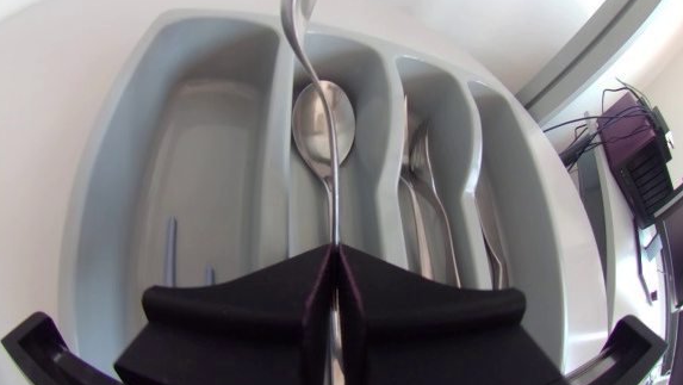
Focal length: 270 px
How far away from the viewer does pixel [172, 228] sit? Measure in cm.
~12.6 centimetres
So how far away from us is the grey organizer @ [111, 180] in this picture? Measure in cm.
~9.0 centimetres
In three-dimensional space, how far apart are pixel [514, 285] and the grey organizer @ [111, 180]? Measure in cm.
~26.8 centimetres
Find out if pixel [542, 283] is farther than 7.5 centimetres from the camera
Yes
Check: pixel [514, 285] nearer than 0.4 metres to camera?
Yes
